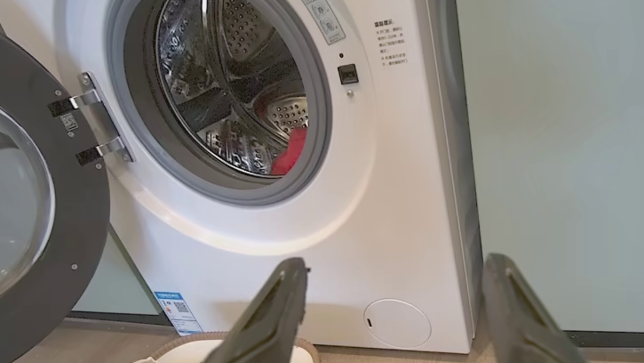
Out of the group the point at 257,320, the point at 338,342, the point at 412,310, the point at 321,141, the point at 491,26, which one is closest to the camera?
the point at 257,320

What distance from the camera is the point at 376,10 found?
1.528 ft

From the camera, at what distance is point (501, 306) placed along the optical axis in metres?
0.081

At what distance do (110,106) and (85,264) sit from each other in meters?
0.240

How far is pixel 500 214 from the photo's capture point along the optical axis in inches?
20.78

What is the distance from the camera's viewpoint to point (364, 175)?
58.5 centimetres

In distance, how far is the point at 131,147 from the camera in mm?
731

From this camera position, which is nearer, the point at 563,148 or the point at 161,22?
the point at 563,148

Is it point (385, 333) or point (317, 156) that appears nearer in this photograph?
point (317, 156)

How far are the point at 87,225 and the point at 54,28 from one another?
280 mm

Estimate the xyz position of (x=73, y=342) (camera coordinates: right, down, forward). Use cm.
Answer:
(-59.7, 39.0, 111.9)

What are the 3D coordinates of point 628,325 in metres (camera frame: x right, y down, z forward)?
(0.427, 0.202, 0.536)

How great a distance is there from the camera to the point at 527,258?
54.5 cm

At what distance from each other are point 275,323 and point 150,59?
70.2 cm

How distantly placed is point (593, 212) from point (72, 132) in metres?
0.719

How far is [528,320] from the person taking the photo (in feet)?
0.240

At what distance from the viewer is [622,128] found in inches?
16.81

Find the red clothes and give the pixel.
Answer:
[292,150]

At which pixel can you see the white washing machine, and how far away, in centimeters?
(409, 172), 54.2 centimeters
